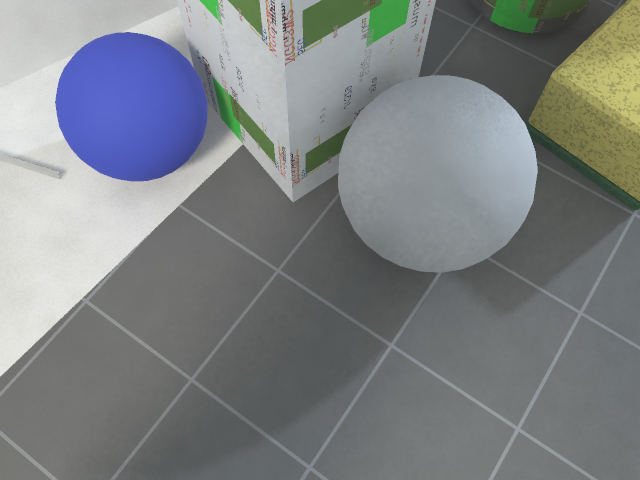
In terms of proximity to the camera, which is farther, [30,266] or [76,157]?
[76,157]

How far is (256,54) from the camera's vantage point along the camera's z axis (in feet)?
0.65

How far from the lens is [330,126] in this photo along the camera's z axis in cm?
23.0

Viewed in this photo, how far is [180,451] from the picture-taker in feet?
0.71

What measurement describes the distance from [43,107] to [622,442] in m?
0.27

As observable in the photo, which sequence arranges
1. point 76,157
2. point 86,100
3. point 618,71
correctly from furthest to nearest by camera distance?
point 76,157 → point 618,71 → point 86,100

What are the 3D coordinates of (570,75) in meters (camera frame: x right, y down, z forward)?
(0.096, -0.063, 0.240)

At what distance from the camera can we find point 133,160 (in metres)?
0.23

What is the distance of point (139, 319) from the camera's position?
9.32 inches

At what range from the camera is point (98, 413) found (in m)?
0.22

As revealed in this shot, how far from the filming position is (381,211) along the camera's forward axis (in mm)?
201

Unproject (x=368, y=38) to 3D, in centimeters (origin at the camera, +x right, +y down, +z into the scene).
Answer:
(1.6, -6.5, 20.2)

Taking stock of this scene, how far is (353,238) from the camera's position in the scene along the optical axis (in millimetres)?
252

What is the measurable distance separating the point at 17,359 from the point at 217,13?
143 mm

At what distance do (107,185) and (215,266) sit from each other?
0.198 feet

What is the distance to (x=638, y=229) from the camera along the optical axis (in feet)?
0.84

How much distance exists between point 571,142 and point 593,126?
0.01m

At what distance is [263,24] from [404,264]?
9.2 cm

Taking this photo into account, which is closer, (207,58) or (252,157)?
(207,58)

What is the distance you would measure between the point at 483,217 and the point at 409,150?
0.103ft

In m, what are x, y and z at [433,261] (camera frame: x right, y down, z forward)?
(0.038, 0.007, 0.208)

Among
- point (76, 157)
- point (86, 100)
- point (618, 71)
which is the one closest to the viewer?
point (86, 100)

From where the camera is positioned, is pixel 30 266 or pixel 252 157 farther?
pixel 252 157
